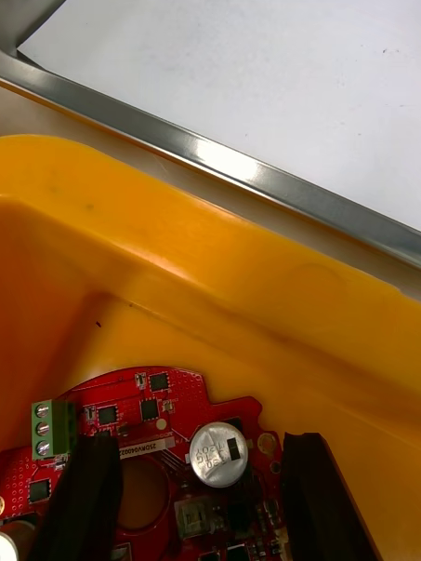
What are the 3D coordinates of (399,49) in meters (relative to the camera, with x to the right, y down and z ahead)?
(0.083, -0.102, 0.158)

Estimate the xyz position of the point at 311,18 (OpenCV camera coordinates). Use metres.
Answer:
(0.046, -0.119, 0.162)

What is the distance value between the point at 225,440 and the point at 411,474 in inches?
2.64

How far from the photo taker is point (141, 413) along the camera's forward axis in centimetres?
11.9

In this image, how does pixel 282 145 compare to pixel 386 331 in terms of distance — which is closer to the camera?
pixel 386 331

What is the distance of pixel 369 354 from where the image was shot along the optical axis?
0.066 m

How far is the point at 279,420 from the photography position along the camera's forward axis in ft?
0.402

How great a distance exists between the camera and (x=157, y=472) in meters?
0.113

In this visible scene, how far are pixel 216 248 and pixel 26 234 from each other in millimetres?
46

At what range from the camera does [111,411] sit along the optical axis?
11.8cm

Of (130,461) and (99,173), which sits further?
(130,461)

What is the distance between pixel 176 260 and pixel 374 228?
0.221 ft

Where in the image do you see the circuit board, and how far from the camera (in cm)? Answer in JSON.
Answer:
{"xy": [148, 420], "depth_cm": 11.8}

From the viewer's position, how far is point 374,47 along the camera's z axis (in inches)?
6.24

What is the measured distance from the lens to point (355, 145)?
14.6 centimetres

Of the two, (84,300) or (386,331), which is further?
(84,300)

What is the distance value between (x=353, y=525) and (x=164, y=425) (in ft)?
0.199

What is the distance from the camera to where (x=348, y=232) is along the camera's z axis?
10.6cm
